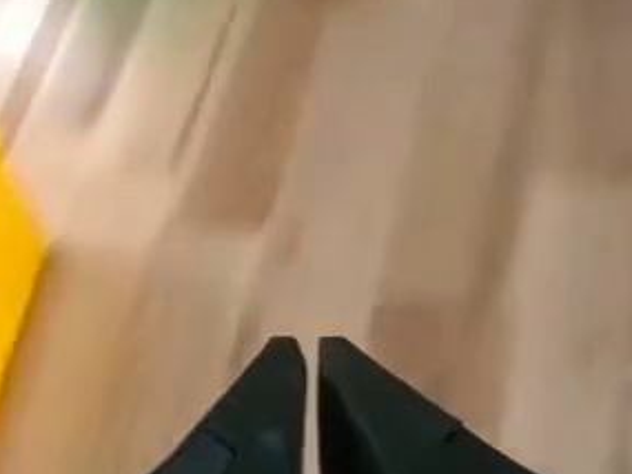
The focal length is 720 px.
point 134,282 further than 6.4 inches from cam yes
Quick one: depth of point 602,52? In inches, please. 10.5 inches
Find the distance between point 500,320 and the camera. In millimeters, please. 228 millimeters
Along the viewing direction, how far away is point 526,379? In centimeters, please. 21.7 centimeters
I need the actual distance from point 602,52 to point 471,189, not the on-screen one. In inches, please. 2.8 inches
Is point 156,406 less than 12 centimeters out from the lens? no
